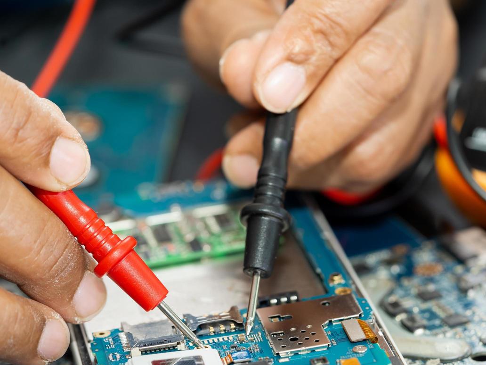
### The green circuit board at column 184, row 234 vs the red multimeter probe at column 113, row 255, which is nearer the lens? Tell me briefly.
The red multimeter probe is nearer.

